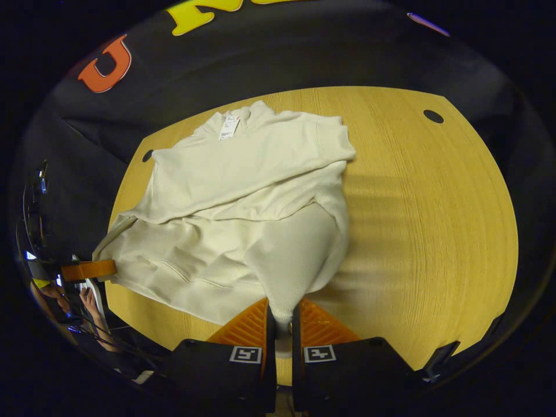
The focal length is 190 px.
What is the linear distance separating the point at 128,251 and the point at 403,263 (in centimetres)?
51.0

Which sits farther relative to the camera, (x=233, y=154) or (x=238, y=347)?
(x=233, y=154)

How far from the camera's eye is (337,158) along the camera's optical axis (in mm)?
292

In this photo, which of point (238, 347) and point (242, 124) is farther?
point (242, 124)

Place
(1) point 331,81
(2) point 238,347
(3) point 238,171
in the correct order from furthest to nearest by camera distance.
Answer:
(1) point 331,81 > (3) point 238,171 > (2) point 238,347

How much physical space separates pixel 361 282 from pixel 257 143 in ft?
1.141

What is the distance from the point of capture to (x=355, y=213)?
0.894 feet

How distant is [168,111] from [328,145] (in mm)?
587

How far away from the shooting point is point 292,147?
33.7 cm

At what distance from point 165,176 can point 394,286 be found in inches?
19.83

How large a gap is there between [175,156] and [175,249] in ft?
0.901

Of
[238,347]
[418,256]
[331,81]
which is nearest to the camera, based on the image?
[238,347]

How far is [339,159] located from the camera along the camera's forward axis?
11.46 inches

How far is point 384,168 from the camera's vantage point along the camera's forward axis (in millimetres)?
289

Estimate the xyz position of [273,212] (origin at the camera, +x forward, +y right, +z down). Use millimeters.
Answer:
(277, -7, 7)

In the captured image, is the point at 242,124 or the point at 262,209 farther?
the point at 242,124

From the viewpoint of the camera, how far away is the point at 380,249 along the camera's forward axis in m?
0.239

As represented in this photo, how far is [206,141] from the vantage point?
42.3cm

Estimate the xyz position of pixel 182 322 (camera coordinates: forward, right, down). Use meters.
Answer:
(0.258, -0.187, 0.244)

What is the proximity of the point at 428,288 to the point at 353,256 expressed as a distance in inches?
5.66

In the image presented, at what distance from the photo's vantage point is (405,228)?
0.240 metres

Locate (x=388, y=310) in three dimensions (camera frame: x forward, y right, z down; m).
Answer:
(0.196, 0.158, 0.165)

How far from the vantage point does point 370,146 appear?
315mm
